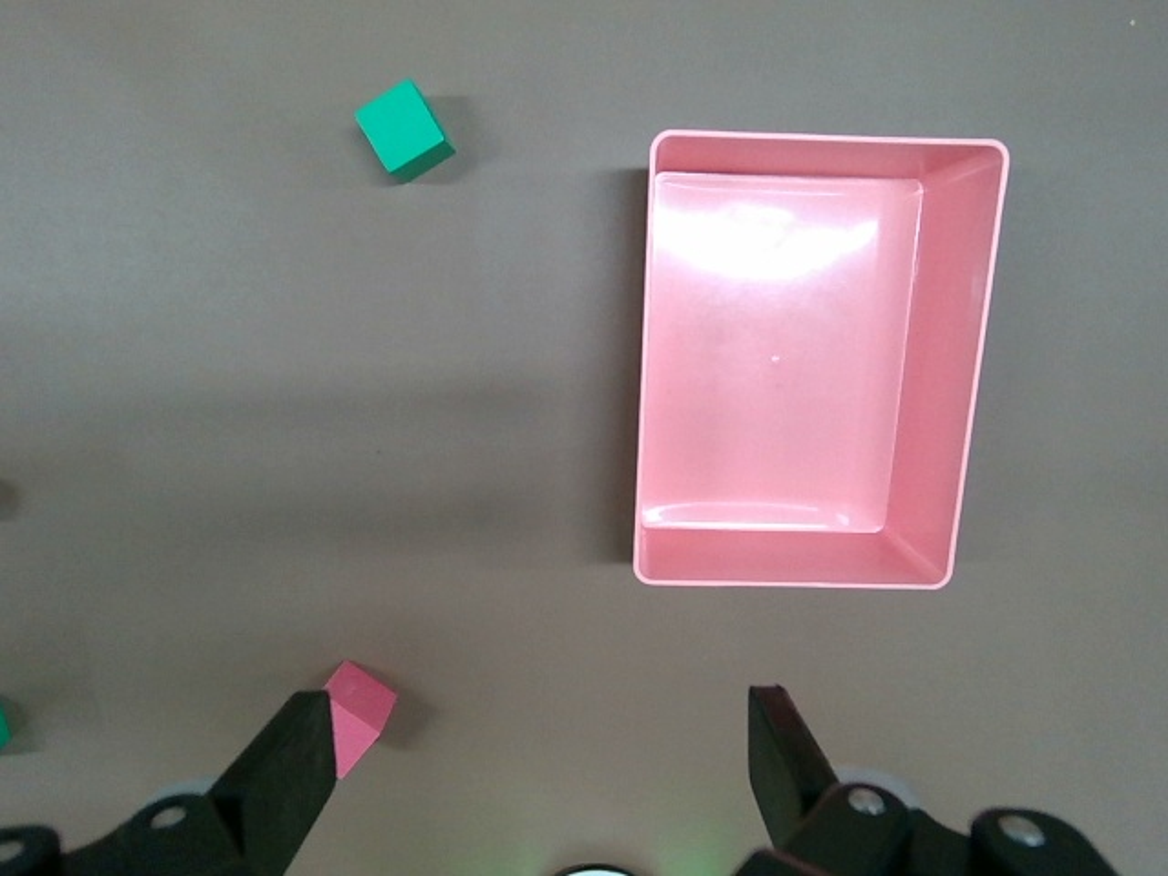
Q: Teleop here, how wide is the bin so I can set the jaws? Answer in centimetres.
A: 25.3 centimetres
